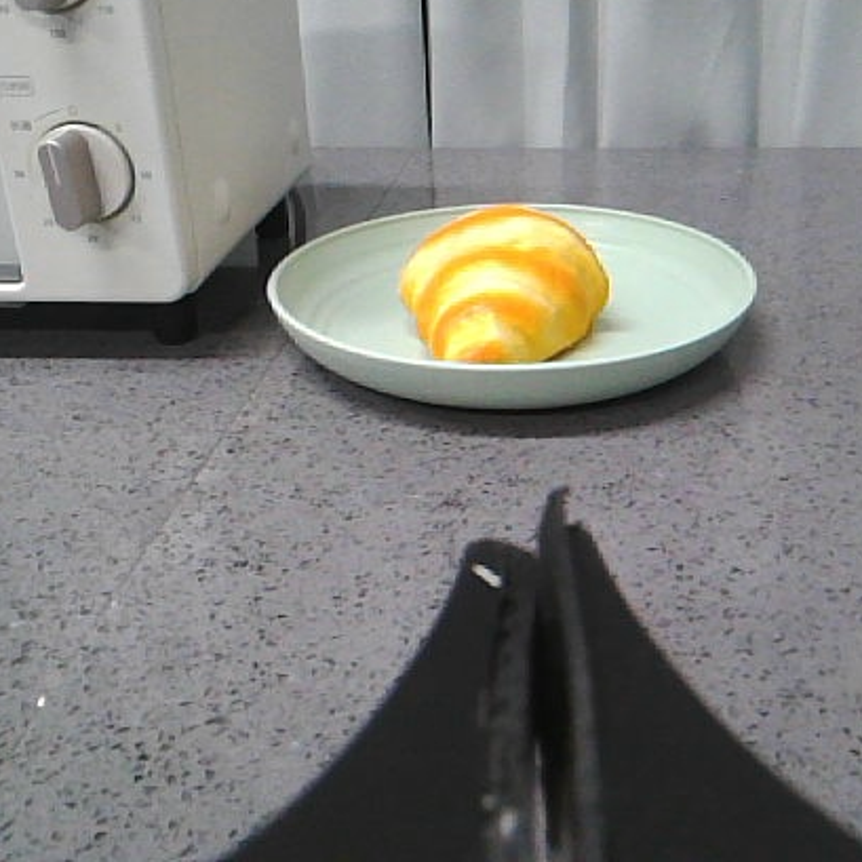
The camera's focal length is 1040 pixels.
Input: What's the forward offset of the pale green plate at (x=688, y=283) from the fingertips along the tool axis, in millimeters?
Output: 340 millimeters
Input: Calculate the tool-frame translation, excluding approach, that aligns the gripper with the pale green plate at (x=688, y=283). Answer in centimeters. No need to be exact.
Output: right: 7 centimeters and down: 7 centimeters
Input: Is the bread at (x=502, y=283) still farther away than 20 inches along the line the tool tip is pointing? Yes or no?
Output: no
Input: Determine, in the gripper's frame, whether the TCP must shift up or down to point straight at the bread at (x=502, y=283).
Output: down
